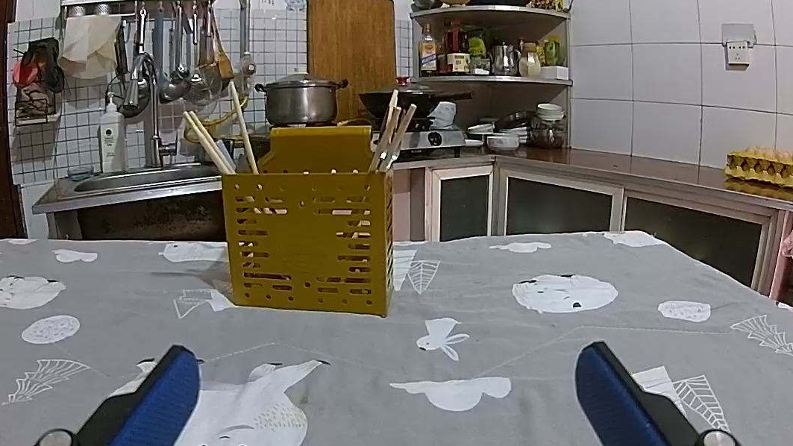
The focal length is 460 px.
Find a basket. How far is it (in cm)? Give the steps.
Position in the image: (306, 238)
Edges: (225, 221), (392, 221)
Size in the image = 392 - 225 = 167 px
True size: about 15.5 cm
Depth = focal length * true size / size in the image = 460 * 15.5 / 167 = 42.7 cm
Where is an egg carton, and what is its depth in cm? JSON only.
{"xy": [775, 168], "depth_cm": 102.8}
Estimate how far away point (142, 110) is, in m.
1.447
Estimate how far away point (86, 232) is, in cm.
107.4
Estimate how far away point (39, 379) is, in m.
0.261
